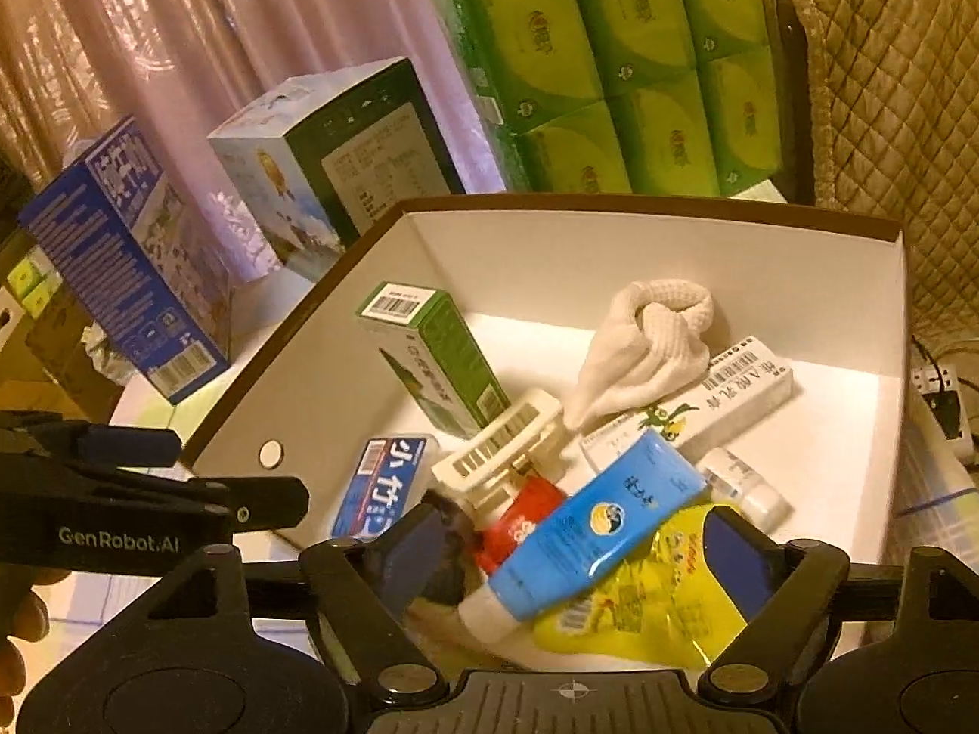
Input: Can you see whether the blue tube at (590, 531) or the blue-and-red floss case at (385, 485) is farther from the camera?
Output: The blue-and-red floss case.
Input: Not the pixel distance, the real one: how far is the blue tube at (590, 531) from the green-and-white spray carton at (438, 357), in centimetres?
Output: 12.2 centimetres.
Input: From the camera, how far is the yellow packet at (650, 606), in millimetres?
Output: 255 millimetres.
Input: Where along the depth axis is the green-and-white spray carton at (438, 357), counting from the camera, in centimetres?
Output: 30.2 centimetres.
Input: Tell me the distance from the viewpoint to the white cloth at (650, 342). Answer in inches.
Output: 12.0 inches.
